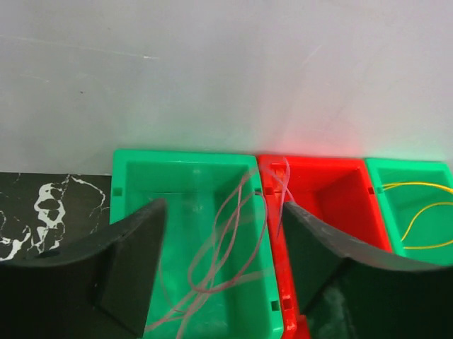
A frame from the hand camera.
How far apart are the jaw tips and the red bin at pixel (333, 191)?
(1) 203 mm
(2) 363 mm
(1)

